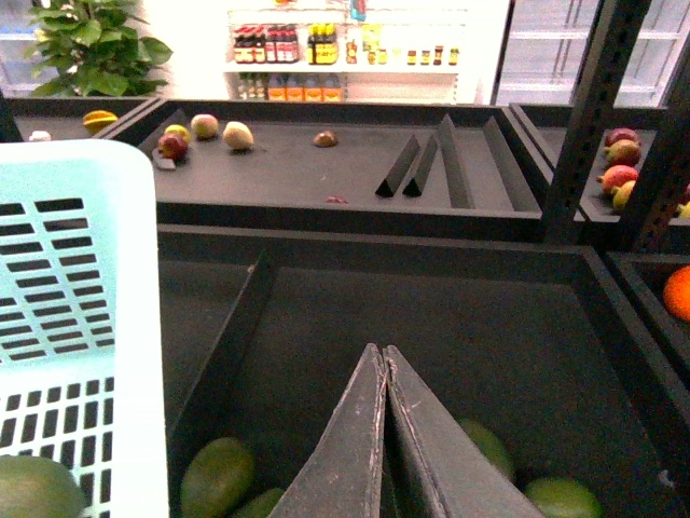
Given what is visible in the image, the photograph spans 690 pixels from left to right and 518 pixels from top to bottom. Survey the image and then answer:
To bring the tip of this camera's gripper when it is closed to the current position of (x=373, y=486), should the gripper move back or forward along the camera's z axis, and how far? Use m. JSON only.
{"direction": "back", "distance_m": 0.039}

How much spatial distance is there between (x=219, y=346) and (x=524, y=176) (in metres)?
0.867

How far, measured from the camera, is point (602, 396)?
1.936 ft

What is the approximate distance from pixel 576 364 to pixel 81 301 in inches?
25.40

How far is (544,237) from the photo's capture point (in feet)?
2.617

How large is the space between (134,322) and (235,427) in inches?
15.64

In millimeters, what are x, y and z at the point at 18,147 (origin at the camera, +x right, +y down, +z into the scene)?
(-195, -70, 254)

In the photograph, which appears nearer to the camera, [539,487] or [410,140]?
[539,487]

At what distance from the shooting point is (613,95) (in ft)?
2.073

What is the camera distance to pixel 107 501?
0.305 metres

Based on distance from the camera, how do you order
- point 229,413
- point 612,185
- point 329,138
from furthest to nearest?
point 329,138 > point 612,185 > point 229,413

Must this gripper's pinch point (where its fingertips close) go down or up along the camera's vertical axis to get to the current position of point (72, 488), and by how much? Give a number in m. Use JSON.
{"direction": "down", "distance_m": 0.129}

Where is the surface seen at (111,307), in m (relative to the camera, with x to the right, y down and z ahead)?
(-0.182, 0.033, 0.333)

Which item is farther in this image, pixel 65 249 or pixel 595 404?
pixel 595 404

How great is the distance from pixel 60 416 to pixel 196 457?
0.175 metres

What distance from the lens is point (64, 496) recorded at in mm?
277

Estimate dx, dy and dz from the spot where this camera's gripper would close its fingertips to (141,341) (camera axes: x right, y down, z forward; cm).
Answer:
(-10.0, 1.2, 9.3)

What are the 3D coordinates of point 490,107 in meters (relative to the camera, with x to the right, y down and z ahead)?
(0.496, -0.538, 1.467)

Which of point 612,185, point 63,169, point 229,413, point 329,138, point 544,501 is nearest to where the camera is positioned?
point 63,169

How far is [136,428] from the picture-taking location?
17.1 centimetres

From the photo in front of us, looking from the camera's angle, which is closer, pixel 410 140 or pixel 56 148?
pixel 56 148

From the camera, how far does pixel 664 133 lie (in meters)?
0.666

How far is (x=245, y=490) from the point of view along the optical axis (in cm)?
46.2

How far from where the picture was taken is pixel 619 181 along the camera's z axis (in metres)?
1.012

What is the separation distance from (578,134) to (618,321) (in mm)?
297

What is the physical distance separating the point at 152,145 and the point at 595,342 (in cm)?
129.7

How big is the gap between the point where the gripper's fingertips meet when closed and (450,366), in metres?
0.574
